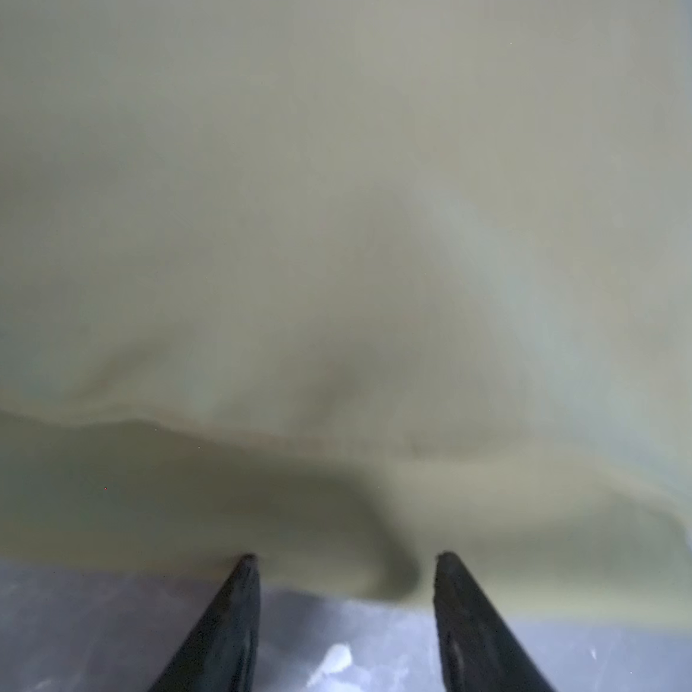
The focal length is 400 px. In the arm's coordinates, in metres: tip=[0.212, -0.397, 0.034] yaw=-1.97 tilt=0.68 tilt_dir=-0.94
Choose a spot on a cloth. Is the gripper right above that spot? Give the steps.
Cloth: pixel (283, 280)
Going straight down, the gripper lands at: (323, 554)
Gap right in the image ≈ -0.014 m
Gap up in the image ≈ 0.069 m
Image right, in the arm's axes = (cos(yaw), sin(yaw)) = (cos(-1.97), sin(-1.97)) = (-0.389, -0.921)
Image up, in the arm's axes = (-sin(yaw), cos(yaw)) = (0.921, -0.389)
Move = gap right * image right + gap up * image up = -0.014 * (-0.389, -0.921) + 0.069 * (0.921, -0.389) = (0.069, -0.014) m
Goal = tip + move = (0.212, -0.397) + (0.069, -0.014) = (0.281, -0.411) m
Length of the move = sqrt(0.069^2 + (-0.014)^2) = 0.070 m
Lined up (within 0.02 m)? 0.070 >= 0.02, so no
